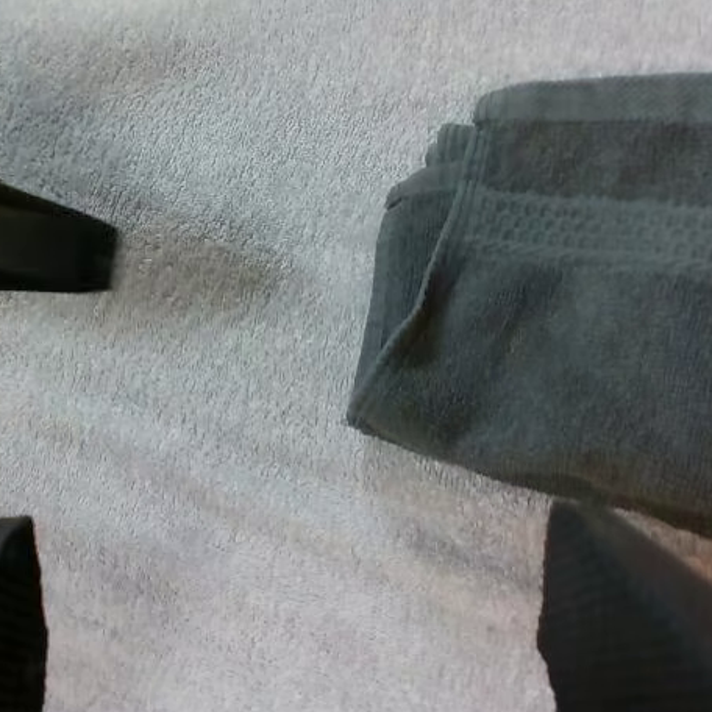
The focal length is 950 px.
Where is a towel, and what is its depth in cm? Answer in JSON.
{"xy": [570, 327], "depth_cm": 36.0}
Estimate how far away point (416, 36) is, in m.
0.444
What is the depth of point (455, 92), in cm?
42.9
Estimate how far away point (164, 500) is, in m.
0.450
